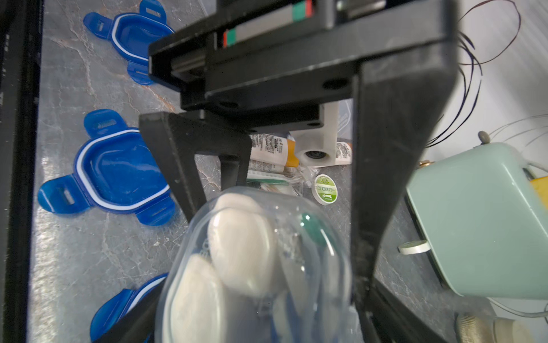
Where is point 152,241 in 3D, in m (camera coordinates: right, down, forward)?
(-0.113, 0.064, 0.186)

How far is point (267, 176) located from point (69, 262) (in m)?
0.198

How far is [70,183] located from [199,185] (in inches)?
6.35

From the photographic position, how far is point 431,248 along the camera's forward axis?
36.3 centimetres

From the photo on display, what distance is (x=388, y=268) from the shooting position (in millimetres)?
320

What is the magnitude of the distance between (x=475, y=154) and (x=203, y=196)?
1.466 feet

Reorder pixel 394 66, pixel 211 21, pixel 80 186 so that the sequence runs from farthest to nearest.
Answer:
1. pixel 80 186
2. pixel 211 21
3. pixel 394 66

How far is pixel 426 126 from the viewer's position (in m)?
0.044

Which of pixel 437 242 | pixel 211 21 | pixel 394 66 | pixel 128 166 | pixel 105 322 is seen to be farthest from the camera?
pixel 437 242

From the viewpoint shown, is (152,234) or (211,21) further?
(152,234)

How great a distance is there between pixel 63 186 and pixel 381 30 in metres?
0.242

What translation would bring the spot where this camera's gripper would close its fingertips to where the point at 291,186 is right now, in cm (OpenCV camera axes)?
(3.3, -3.0, 18.2)

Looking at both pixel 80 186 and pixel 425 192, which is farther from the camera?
pixel 425 192

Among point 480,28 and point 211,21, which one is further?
point 480,28

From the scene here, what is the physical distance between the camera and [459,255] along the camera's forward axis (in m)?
0.332

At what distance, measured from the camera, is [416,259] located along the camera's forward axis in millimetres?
364

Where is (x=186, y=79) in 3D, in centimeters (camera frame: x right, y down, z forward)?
(-4.0, -4.1, 9.3)

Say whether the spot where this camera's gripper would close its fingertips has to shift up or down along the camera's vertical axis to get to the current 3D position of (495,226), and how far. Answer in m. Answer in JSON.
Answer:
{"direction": "down", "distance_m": 0.030}

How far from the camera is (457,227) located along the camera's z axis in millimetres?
334

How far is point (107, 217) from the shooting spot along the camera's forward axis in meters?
0.177

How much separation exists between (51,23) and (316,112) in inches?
12.61

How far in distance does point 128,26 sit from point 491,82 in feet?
2.312

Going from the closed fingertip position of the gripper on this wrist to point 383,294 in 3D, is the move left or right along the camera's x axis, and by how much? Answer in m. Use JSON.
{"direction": "right", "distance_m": 0.044}

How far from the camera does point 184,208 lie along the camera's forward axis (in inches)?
3.71

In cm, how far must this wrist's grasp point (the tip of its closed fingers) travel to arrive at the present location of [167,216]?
14.7

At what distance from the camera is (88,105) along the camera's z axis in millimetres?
203

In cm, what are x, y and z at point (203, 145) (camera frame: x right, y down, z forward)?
(-3.3, -1.2, 9.7)
